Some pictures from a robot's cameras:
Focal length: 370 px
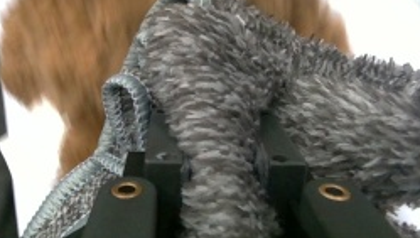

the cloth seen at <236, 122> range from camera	8.7 cm
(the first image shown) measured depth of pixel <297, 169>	7.7 cm
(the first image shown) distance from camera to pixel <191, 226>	7.2 cm
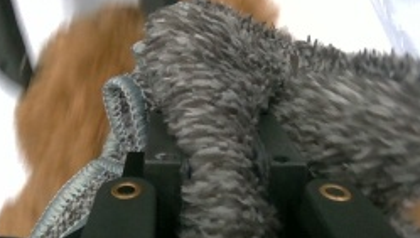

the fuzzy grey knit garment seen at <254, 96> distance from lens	9.5 cm
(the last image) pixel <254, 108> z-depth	9.3 cm
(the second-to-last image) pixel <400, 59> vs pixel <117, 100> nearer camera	pixel <117, 100>
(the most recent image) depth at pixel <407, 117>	9.5 cm
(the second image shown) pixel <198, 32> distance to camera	9.8 cm
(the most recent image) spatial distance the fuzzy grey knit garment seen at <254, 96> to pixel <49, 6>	22.0 cm
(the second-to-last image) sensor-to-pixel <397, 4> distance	27.4 cm
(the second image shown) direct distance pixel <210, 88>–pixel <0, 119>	18.8 cm
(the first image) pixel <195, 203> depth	7.5 cm
